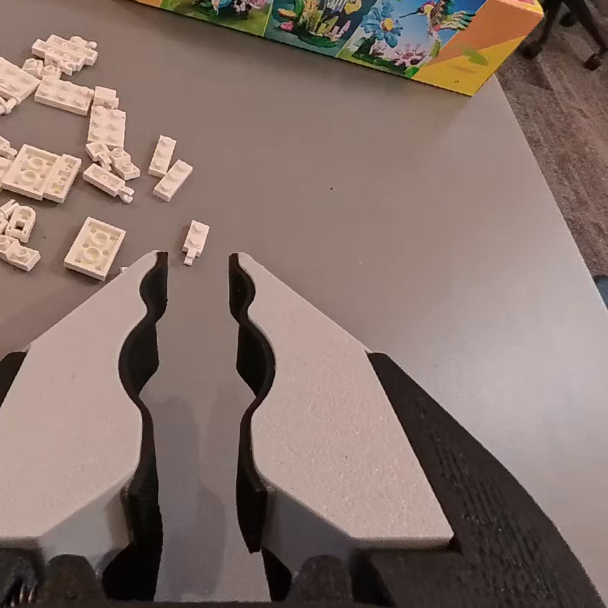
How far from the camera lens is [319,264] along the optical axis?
0.23 metres

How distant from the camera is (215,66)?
10.90 inches

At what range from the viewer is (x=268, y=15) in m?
0.30

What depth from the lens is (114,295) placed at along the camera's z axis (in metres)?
0.10

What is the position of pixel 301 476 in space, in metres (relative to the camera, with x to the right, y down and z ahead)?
(-0.001, 0.025, 0.073)

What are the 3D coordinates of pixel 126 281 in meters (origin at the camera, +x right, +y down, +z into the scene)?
(-0.043, -0.006, 0.111)

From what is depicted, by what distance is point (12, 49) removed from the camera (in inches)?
8.49

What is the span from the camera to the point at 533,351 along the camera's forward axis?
0.26 meters

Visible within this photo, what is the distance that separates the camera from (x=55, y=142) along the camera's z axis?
0.20m

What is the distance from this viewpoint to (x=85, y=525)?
6.2 centimetres

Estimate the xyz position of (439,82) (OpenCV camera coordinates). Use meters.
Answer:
(0.087, -0.153, 0.366)

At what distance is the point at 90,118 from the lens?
21.1 cm

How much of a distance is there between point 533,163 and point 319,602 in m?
0.36
